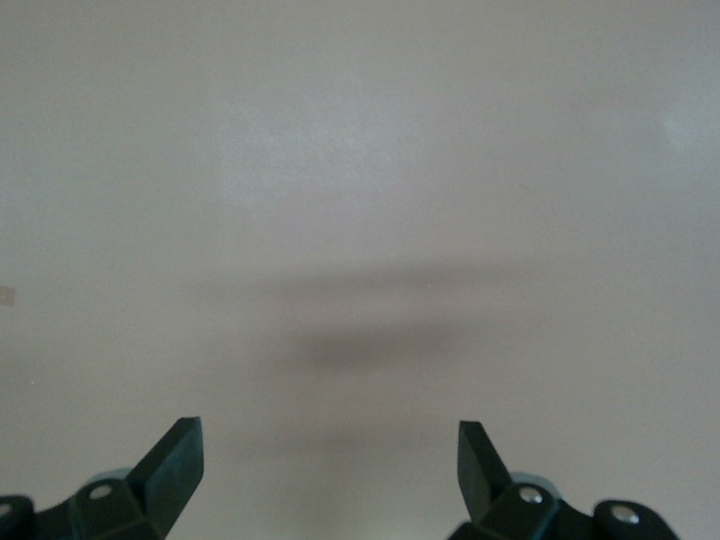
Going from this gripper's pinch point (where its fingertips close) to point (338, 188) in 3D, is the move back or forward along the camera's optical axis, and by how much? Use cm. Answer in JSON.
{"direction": "forward", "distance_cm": 36.2}

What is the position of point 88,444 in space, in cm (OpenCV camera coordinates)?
(-35.8, 22.6, 56.2)

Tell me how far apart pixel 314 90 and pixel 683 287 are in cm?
52.8

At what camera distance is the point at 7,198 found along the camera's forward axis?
51.3cm

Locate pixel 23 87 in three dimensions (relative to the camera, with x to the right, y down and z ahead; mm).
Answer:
(-390, -212, 495)

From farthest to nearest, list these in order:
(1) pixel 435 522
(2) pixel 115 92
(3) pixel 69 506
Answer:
(1) pixel 435 522 → (2) pixel 115 92 → (3) pixel 69 506

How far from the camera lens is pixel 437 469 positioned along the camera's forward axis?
1.919ft

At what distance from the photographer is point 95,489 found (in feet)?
0.35

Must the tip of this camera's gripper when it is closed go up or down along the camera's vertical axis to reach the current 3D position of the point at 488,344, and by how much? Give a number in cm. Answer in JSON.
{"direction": "down", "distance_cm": 3.5}

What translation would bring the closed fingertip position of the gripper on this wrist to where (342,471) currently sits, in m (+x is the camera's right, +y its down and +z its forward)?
(-0.016, 0.209, 0.417)

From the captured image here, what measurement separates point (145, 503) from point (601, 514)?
0.11 metres

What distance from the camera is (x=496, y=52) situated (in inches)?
20.04

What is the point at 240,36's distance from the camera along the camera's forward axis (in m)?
0.50

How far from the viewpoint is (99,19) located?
487 millimetres

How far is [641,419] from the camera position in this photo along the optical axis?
580 mm

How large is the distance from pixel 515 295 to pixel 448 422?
0.19 meters

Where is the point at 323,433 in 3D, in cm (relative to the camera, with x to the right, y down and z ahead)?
(-5.2, 21.3, 57.2)

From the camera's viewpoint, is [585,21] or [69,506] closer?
[69,506]

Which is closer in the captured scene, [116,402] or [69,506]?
[69,506]

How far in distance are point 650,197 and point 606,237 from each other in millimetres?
73

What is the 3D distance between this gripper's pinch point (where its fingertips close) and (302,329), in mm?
392

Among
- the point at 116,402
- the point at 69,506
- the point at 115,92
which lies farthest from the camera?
the point at 116,402

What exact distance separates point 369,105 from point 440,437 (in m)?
0.43

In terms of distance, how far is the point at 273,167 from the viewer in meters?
0.52

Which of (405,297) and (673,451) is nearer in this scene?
(405,297)

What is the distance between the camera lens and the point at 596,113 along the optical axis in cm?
52.4

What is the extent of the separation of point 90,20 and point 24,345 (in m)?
0.40
